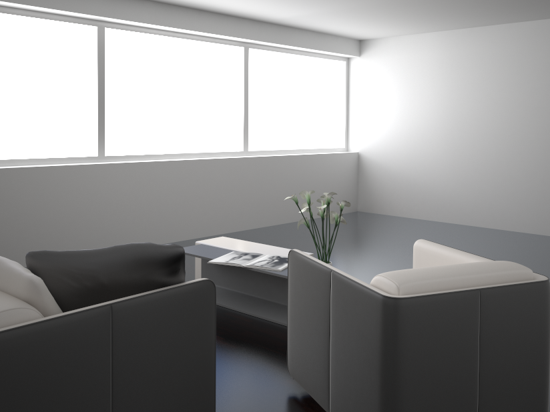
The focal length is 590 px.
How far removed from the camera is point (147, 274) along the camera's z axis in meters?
2.14

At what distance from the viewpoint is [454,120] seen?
24.4 ft

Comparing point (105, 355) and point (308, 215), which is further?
point (308, 215)

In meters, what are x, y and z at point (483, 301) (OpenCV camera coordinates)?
(0.76, 0.35, 2.17)

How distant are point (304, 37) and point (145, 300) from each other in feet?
19.7

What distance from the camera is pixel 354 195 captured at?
8.56m

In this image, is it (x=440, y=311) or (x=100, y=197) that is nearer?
(x=440, y=311)

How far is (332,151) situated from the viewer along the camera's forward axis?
8.42 m

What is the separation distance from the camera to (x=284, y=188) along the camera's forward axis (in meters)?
7.48

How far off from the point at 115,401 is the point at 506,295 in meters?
1.43

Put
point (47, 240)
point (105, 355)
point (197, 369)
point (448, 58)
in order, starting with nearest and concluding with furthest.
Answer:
point (105, 355) < point (197, 369) < point (47, 240) < point (448, 58)

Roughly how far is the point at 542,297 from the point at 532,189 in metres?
5.03

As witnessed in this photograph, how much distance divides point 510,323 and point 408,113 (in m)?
6.00

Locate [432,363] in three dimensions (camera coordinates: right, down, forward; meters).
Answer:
(0.55, 0.55, 2.11)

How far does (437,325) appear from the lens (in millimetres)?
2102

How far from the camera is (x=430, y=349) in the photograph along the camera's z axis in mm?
2103

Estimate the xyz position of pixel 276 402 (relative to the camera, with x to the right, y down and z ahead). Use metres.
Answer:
(0.01, 0.88, 2.75)

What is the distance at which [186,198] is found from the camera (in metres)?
6.39

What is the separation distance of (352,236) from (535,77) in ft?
9.30

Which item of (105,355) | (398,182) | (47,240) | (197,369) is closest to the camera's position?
(105,355)

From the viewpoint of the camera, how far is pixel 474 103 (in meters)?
7.22

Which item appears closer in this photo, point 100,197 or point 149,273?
point 149,273

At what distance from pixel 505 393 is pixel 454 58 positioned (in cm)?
588
